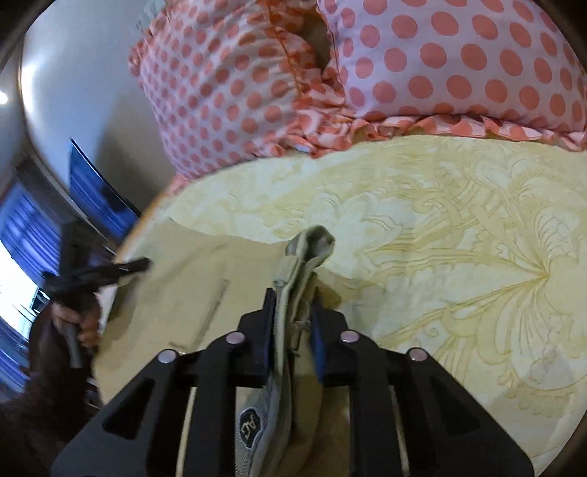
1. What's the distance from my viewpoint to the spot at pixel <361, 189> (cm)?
18.3 cm
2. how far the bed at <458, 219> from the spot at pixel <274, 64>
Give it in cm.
31.6 cm
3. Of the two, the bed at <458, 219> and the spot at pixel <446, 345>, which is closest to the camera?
the spot at pixel <446, 345>
